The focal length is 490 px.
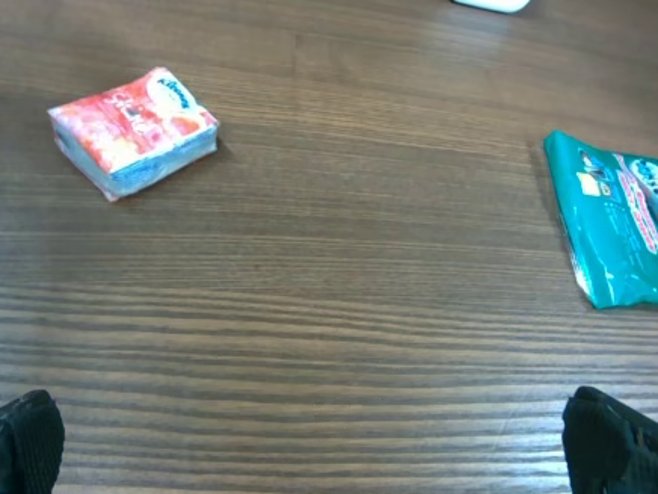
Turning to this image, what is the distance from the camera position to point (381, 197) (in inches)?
12.26

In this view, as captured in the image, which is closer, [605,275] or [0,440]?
[0,440]

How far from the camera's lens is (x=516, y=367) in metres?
0.275

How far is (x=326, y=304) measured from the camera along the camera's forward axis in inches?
10.32

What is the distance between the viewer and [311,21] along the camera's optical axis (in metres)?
0.384

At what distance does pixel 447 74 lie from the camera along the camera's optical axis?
398 millimetres

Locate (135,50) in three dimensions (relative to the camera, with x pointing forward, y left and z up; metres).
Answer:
(0.317, 0.128, 0.129)

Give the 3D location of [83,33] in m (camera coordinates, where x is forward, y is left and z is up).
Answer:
(0.312, 0.160, 0.139)

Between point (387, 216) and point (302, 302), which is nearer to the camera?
point (302, 302)

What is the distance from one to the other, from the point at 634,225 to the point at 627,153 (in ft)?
0.330

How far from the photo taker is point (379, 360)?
0.835 feet

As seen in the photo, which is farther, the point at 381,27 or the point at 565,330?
the point at 381,27

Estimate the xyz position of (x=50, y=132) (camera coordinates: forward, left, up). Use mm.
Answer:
(267, 156, 64)

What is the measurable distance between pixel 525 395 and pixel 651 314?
0.406ft

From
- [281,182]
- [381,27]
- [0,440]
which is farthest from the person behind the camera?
[381,27]

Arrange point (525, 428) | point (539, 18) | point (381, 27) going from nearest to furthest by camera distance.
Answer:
point (525, 428) < point (381, 27) < point (539, 18)

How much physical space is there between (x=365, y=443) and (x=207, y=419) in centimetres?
7.4

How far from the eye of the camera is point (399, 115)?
355mm

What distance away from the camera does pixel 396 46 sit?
39.8 centimetres

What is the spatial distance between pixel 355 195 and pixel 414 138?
0.075 meters

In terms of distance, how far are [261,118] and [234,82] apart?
0.035m

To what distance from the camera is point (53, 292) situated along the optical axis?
0.225m

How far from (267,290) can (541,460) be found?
164 millimetres
